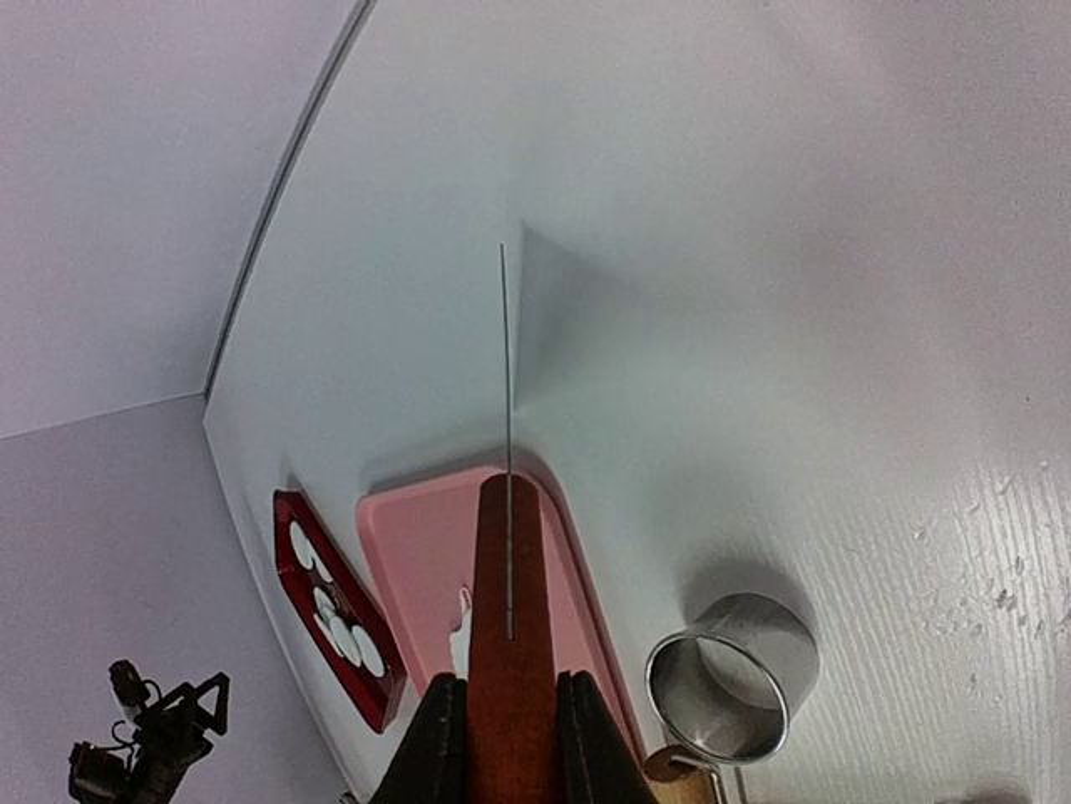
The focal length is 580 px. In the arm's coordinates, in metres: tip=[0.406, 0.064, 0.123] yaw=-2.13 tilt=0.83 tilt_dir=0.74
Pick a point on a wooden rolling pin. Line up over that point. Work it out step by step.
Wooden rolling pin: at (675, 783)
Where the gripper would land: (802, 486)
Offset right in the picture ≈ -0.016 m
Offset up in the picture ≈ -0.144 m
Picture right, in the arm's axes = (cos(yaw), sin(yaw)) = (cos(-2.13), sin(-2.13)) = (-0.531, -0.848)
Picture up, in the arm's axes = (-sin(yaw), cos(yaw)) = (0.848, -0.531)
Move = offset right × picture right + offset up × picture up = -0.016 × (-0.531, -0.848) + (-0.144) × (0.848, -0.531) = (-0.114, 0.090) m
Goal = tip + move = (0.406, 0.064) + (-0.114, 0.090) = (0.292, 0.154) m
Distance to move = √((-0.114)² + 0.090²) = 0.145 m
Lined up to begin with (within 0.02 m)? 0.145 ≥ 0.02, so no
